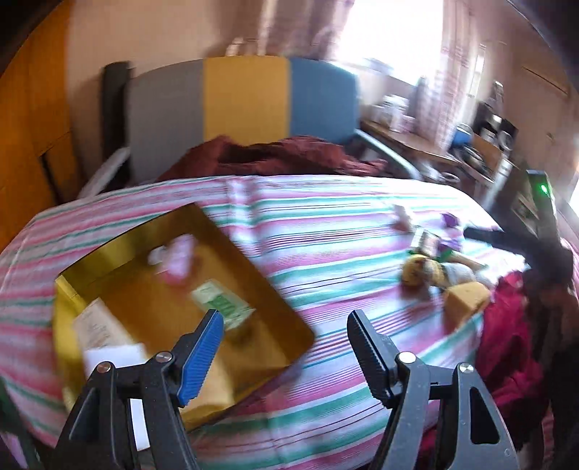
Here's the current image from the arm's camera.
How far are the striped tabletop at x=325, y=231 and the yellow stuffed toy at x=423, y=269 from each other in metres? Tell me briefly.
Just about 0.177 m.
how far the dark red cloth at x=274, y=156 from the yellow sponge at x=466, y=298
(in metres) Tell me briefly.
Just about 0.576 m.
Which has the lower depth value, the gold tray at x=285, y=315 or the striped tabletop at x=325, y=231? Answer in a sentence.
The closer one is the gold tray.
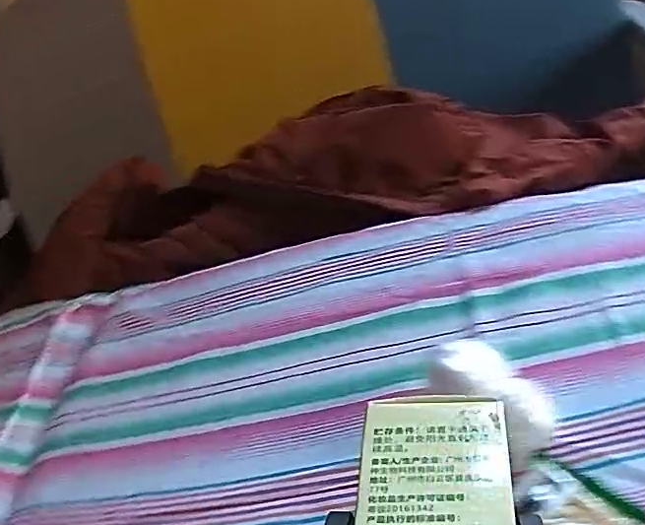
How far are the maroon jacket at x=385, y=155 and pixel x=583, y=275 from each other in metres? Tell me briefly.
Just about 0.243 m.
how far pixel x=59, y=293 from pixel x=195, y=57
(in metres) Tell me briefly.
Just about 0.468 m.
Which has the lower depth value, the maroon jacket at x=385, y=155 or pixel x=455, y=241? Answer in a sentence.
The closer one is pixel x=455, y=241.
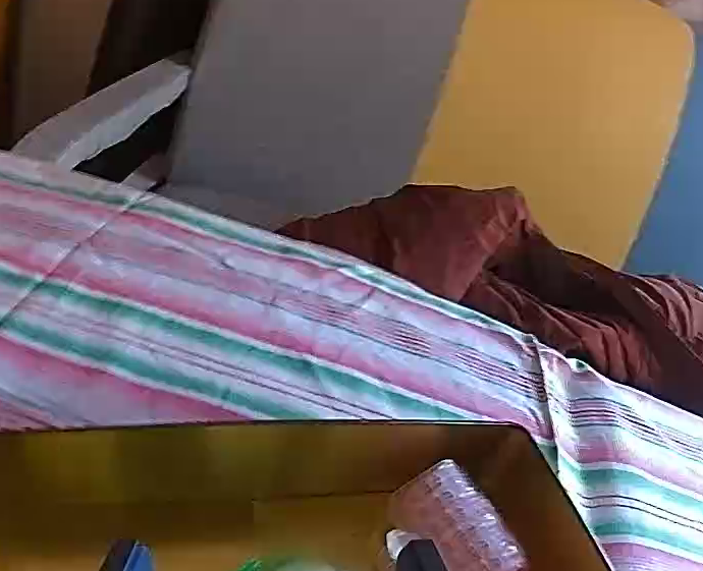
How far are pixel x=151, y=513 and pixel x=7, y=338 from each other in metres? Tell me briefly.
Just about 0.148 m.
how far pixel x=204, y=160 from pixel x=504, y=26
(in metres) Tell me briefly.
Just about 0.515 m.
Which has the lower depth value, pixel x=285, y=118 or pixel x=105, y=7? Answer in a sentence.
The closer one is pixel x=285, y=118.
